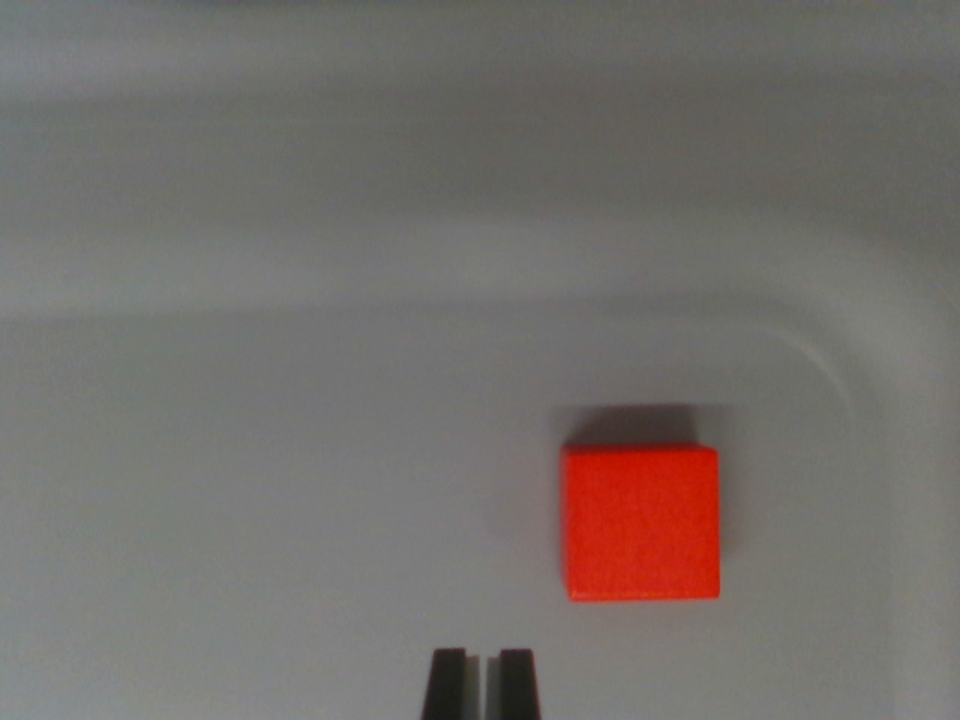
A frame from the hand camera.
### Can I get the width of the red block? Tell me briefly.
About 4.5 cm.

